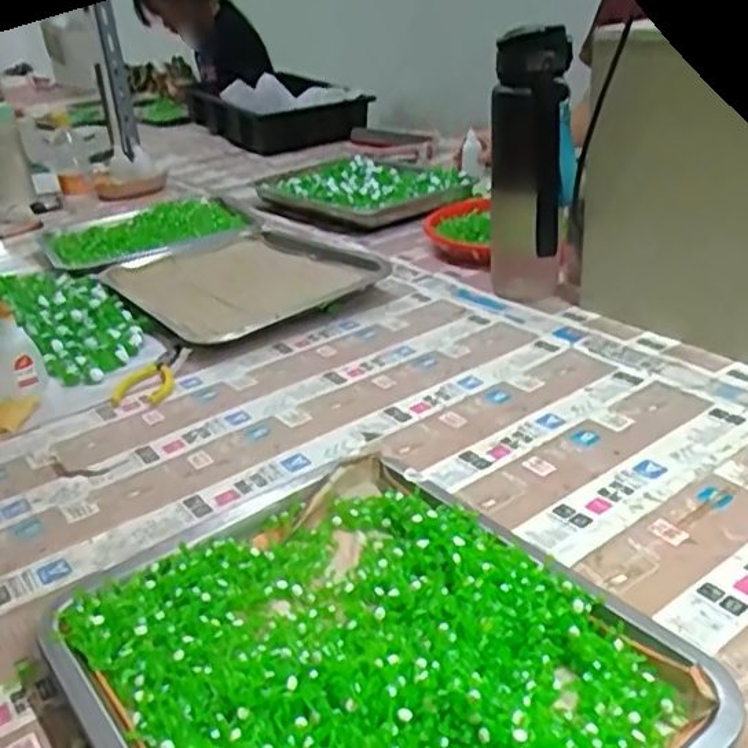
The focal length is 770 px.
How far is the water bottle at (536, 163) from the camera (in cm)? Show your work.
Endpoints: (538, 25), (524, 302)
Real size ≈ 30.0 cm
Size in the image = sqrt((538 - 524)^2 + (302 - 25)^2) = 277 px
Distance = focal length * real size / size in the image = 770 * 30.0 / 277 = 83.4 cm
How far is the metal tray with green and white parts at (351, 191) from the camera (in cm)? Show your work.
Endpoints: (256, 188), (473, 181)
Real size ≈ 40.1 cm
Size in the image = sqrt((473 - 256)^2 + (188 - 181)^2) = 217 px
Distance = focal length * real size / size in the image = 770 * 40.1 / 217 = 142.3 cm
